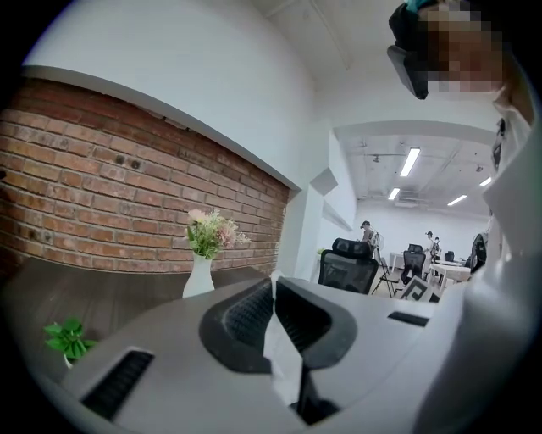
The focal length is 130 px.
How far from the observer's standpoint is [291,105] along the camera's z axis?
2.824ft

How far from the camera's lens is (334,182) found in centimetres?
120.6

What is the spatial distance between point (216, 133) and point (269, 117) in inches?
16.00

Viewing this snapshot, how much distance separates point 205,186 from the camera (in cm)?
59.1

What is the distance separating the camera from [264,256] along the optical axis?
3.270 feet

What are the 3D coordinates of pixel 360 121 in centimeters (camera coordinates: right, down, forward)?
(83.5, -90.7, 90.4)

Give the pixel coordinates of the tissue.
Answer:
(284, 352)

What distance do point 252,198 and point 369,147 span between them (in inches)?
126.84

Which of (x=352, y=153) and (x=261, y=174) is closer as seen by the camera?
(x=261, y=174)

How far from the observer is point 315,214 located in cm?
121.8

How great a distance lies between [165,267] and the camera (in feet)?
1.501

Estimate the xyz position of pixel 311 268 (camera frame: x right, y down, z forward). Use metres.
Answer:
(0.406, 0.545, 1.261)

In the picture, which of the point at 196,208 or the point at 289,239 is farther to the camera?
the point at 289,239

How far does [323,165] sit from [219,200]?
855 mm

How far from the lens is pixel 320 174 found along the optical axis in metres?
1.013

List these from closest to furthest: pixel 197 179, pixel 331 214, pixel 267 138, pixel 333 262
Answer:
pixel 197 179, pixel 267 138, pixel 333 262, pixel 331 214

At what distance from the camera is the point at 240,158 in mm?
727

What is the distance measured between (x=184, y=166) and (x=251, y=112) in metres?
0.460
